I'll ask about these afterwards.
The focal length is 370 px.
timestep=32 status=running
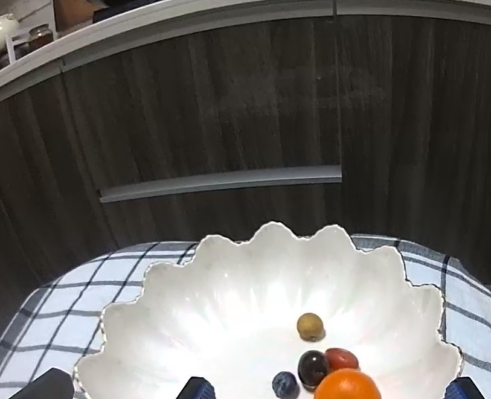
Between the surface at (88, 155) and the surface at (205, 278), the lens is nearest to the surface at (205, 278).
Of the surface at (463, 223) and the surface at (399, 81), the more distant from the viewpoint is the surface at (463, 223).
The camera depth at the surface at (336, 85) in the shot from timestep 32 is 66.5 centimetres.
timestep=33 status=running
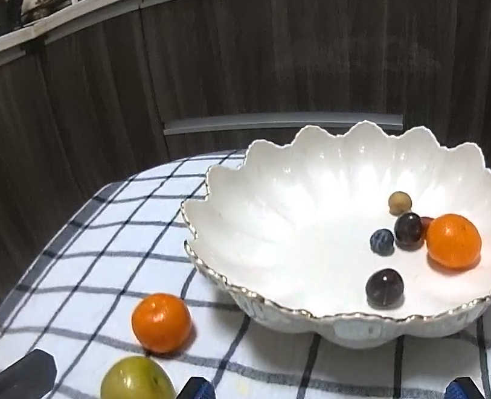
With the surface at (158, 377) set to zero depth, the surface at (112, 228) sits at 21.9 centimetres.
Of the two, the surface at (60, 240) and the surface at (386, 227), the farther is the surface at (60, 240).
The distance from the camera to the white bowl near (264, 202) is 37.0 centimetres.
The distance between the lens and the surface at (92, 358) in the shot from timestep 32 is 26.5 centimetres.
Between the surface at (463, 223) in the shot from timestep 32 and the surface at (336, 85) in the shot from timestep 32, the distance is 41.9 centimetres.
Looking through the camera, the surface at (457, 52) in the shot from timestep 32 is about 57.5 centimetres away.
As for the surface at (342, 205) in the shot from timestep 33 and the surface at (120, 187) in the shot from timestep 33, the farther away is the surface at (120, 187) in the shot from timestep 33.
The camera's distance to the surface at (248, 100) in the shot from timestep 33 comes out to 84.6 centimetres.
